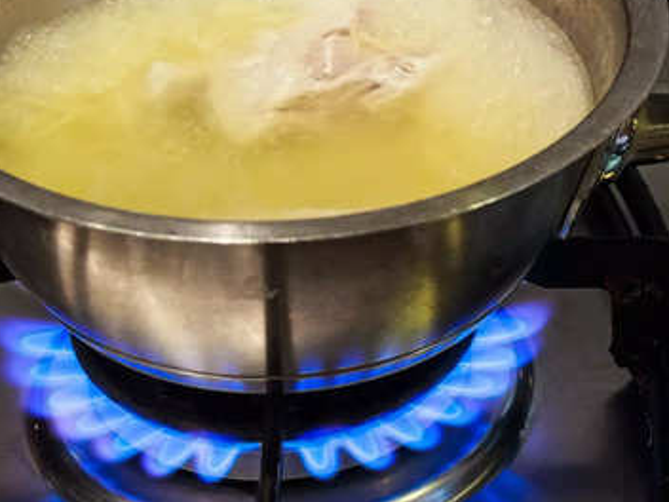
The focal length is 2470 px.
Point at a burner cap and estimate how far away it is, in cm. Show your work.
Pixel: (251, 405)
Edges: (111, 398), (457, 364)
Span in pixels = sqrt((457 - 111)^2 + (398 - 364)^2) = 348 px
Physical span: about 8.6 cm
Distance from the camera = focal length * physical span / span in pixels = 2470 * 8.6 / 348 = 61.0 cm
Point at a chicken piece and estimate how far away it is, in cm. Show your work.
Pixel: (306, 78)
Edges: (208, 101), (428, 57)
Span in pixels = sqrt((428 - 208)^2 + (101 - 57)^2) = 224 px
Physical span: about 5.9 cm
Distance from the camera = focal length * physical span / span in pixels = 2470 * 5.9 / 224 = 65.1 cm
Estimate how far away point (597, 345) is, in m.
0.654
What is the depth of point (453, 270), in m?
0.554
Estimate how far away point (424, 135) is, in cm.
63.4
